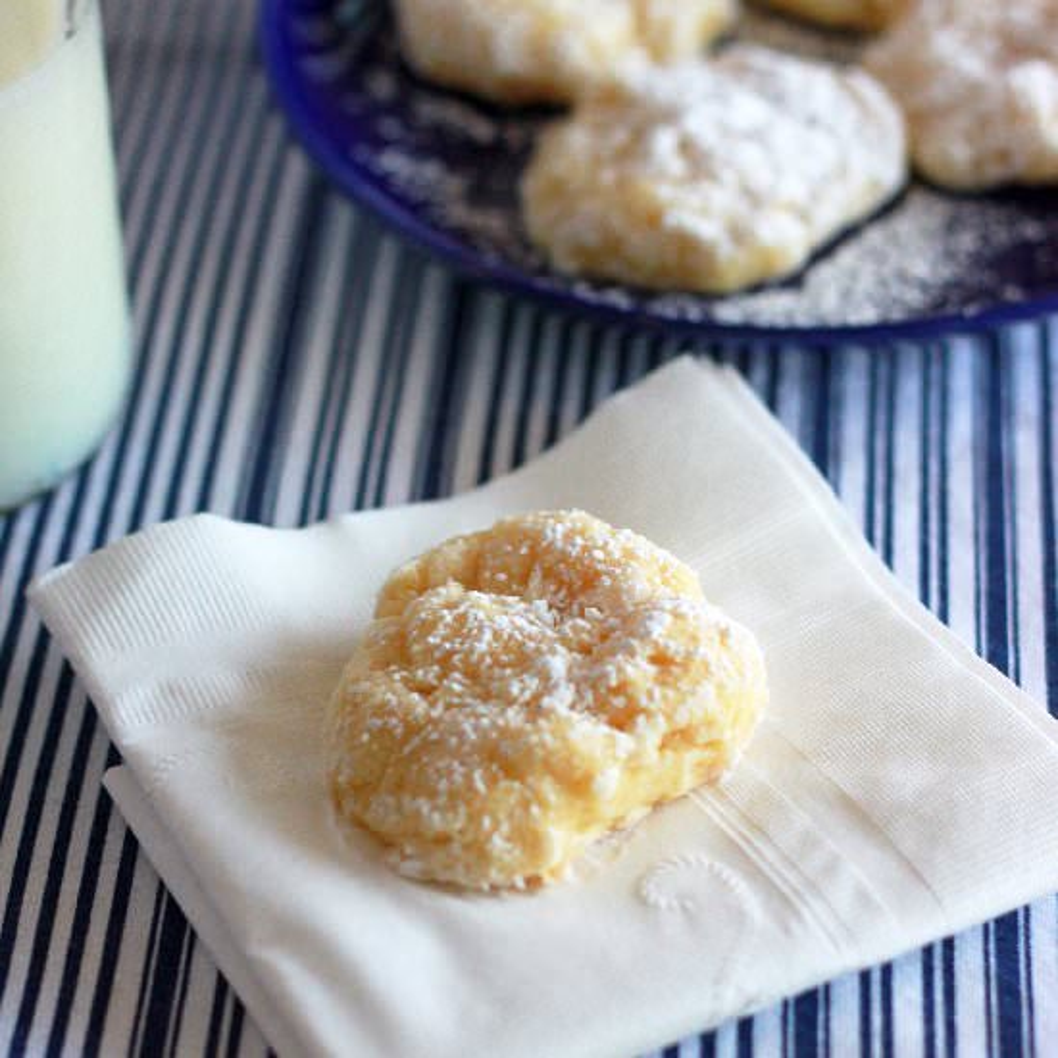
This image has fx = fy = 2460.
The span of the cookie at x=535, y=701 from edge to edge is 6 centimeters.
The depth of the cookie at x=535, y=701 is 31 centimeters.
